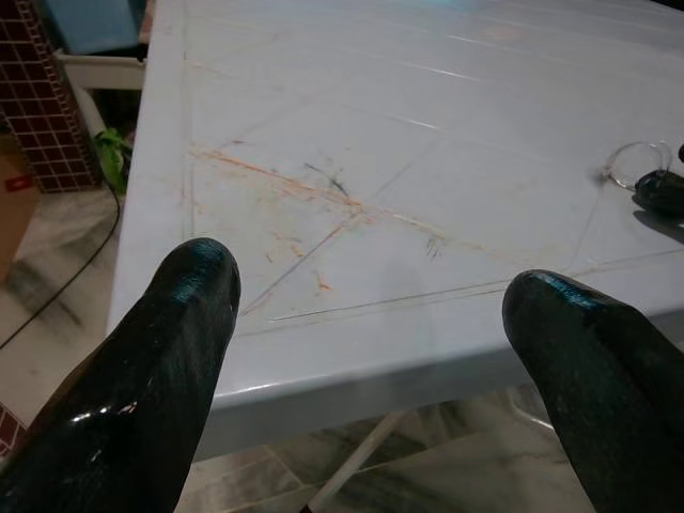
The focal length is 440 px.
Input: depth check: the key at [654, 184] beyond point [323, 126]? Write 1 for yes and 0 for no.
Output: 0
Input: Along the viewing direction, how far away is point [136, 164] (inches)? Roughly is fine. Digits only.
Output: 10
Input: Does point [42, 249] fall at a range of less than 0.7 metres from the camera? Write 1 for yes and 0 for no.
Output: 0
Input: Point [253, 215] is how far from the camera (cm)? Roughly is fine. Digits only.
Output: 23
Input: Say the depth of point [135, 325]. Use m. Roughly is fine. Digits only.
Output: 0.07
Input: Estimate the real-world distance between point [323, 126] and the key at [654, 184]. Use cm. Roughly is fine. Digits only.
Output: 21
